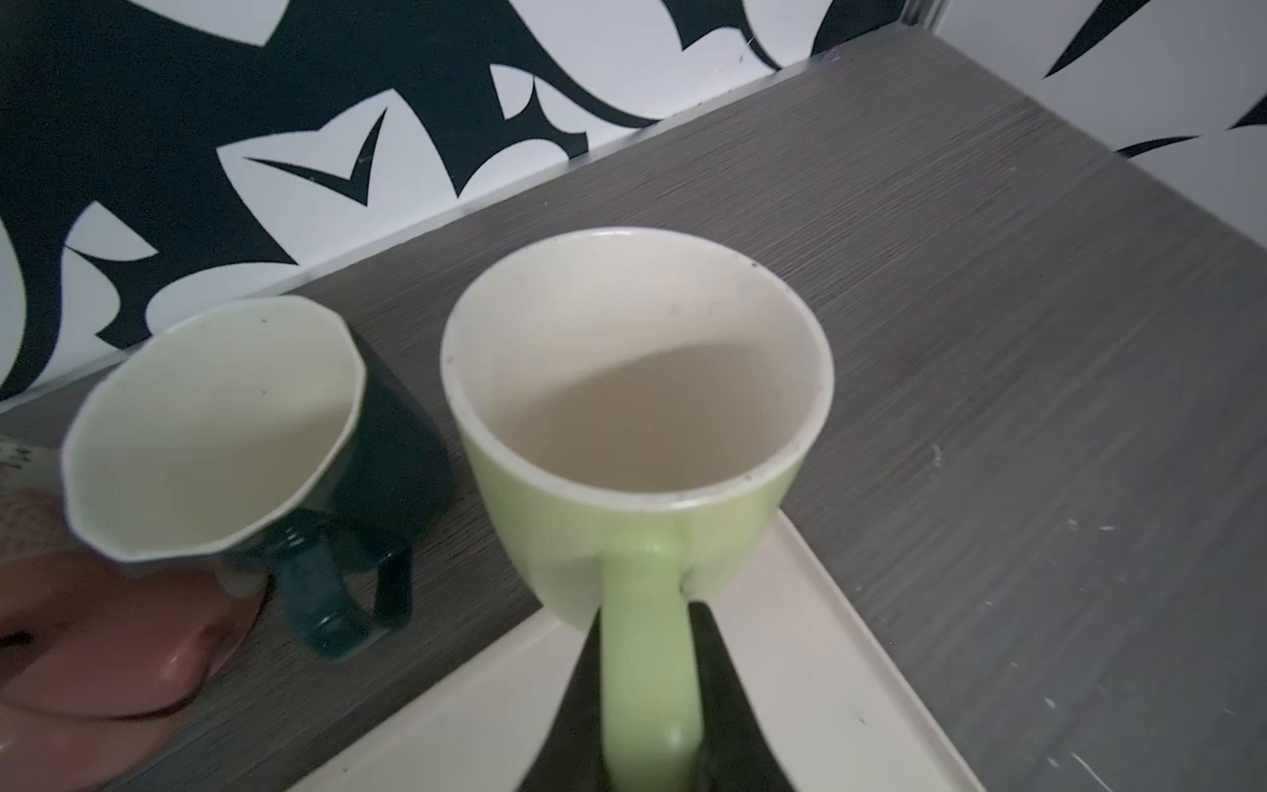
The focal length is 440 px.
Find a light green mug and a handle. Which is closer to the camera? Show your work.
Light green mug: pixel (675, 331), depth: about 13.5 cm
Handle: pixel (653, 721), depth: about 6.2 cm
Compare the depths: 6.2 < 13.5
Closer to the camera: handle
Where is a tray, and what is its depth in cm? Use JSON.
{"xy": [851, 730], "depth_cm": 19.7}
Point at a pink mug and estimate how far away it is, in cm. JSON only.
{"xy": [134, 625], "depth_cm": 15.5}
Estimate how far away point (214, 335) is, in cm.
15.6
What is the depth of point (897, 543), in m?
0.234
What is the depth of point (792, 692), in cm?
20.3
